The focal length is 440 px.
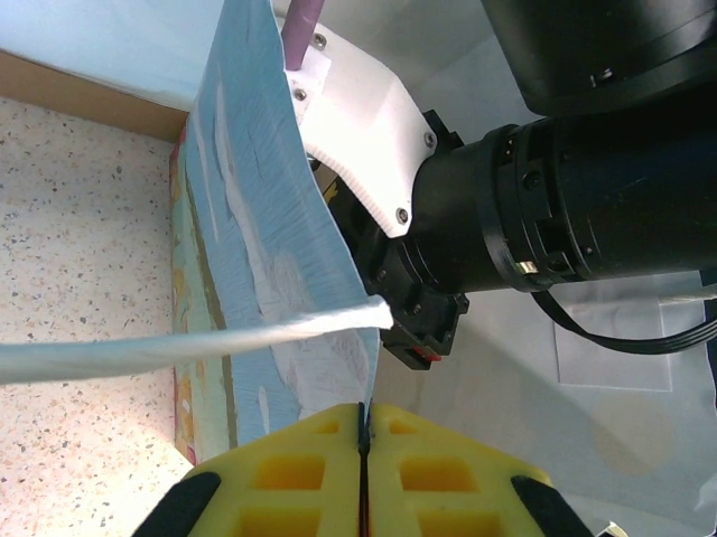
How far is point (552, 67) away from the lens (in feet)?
0.316

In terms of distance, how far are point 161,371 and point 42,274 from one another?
0.096m

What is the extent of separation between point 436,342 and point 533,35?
0.111 metres

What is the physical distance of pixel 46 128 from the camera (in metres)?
0.280

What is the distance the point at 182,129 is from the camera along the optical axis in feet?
0.991

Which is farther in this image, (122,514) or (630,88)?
(122,514)

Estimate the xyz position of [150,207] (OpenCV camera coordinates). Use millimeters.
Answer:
(-148, -43, 309)

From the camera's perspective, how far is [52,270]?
0.885ft

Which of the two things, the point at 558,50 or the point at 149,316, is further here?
the point at 149,316

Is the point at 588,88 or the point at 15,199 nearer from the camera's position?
the point at 588,88

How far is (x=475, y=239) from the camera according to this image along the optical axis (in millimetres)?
141

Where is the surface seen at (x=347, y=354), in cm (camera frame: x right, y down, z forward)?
(-0.2, 2.0, 10.3)

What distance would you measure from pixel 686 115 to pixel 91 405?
32.1 cm

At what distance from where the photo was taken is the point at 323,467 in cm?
6.8

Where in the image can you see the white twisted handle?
(169, 348)

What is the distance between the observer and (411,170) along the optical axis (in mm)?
158

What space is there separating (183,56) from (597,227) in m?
0.270

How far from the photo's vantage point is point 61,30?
0.241 meters
